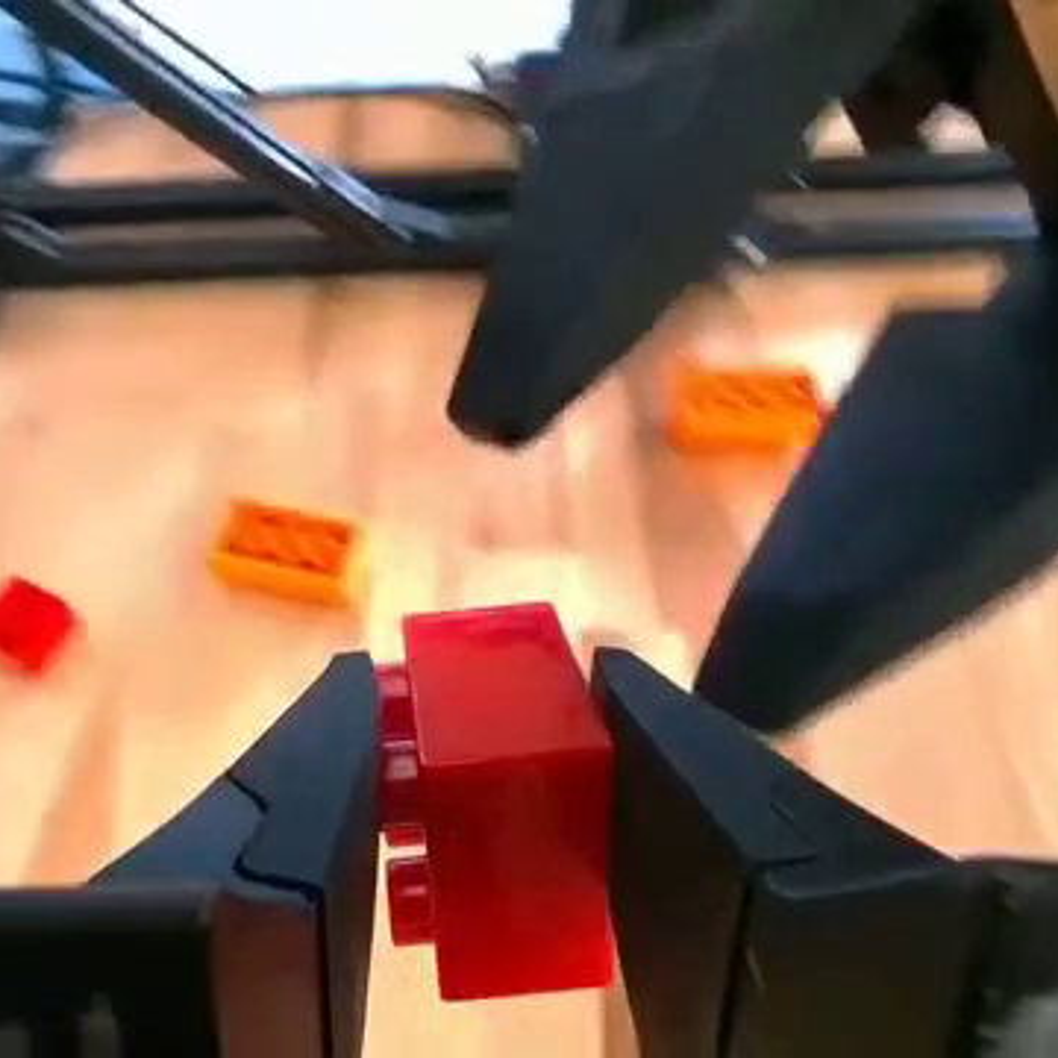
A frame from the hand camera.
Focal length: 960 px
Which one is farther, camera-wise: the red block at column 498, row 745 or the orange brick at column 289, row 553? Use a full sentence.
Checking the red block at column 498, row 745 against the orange brick at column 289, row 553, the farther from the camera turns out to be the orange brick.
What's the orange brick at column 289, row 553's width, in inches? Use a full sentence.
A gripper closing on the orange brick at column 289, row 553 needs an opening of about 1.5 in.
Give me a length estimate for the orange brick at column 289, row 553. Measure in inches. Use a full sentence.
The longest side of the orange brick at column 289, row 553 is approximately 2.5 in.
